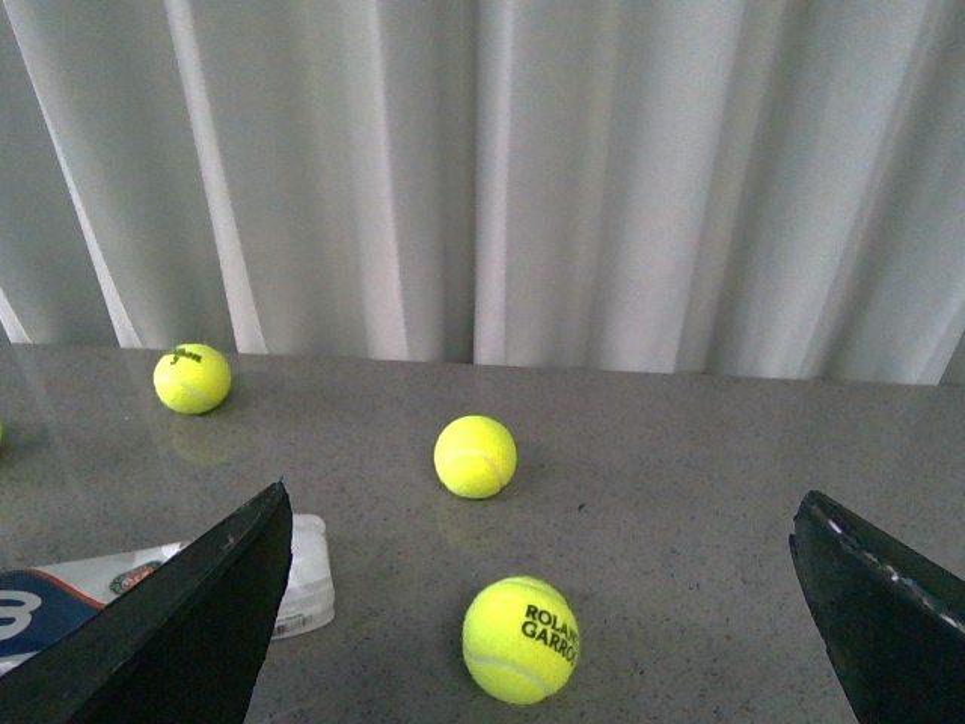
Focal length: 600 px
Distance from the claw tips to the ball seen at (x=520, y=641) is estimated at 0.255 meters.
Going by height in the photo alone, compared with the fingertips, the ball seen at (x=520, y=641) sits lower.
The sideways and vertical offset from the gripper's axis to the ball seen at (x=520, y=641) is 0.012 meters to the right and 0.219 meters down.
